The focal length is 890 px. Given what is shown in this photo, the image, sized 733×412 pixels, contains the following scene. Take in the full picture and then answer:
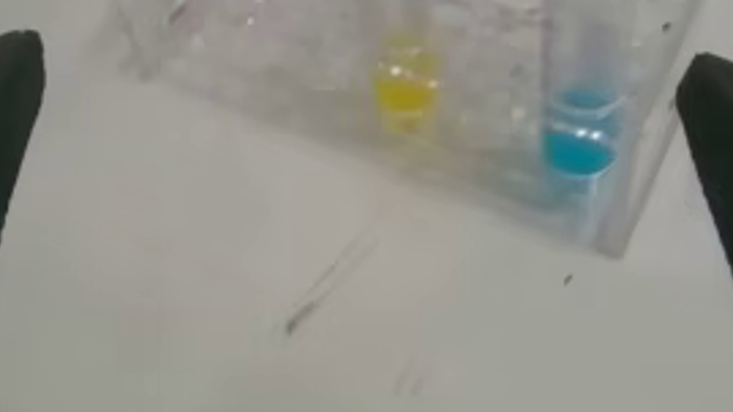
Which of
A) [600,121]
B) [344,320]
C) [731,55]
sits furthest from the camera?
[731,55]

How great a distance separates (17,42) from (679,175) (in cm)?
31.5

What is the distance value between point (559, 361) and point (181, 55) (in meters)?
0.23

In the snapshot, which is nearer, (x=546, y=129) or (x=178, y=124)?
(x=546, y=129)

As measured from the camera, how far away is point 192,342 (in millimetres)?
353

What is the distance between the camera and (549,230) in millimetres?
364

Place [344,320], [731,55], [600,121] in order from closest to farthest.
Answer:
[600,121] → [344,320] → [731,55]

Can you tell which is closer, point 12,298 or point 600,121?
point 600,121

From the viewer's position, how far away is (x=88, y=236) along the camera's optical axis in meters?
0.39

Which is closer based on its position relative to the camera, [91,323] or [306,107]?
[91,323]

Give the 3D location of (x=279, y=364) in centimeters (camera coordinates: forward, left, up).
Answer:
(34.5, 3.4, -6.0)

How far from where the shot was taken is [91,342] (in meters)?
0.36

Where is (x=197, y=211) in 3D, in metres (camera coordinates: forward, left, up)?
(0.387, 0.075, -0.002)

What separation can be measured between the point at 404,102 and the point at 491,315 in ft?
0.30

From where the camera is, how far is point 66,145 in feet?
1.36

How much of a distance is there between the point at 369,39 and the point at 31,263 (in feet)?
0.58

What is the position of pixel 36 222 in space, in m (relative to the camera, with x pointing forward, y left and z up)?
(0.392, 0.149, -0.008)

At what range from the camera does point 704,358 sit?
331 mm

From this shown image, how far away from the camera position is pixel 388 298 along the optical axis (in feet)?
1.17

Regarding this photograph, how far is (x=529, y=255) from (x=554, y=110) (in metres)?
0.07

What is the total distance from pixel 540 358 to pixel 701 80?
230 millimetres

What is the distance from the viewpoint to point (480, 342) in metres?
0.34

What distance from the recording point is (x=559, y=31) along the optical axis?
0.30 meters
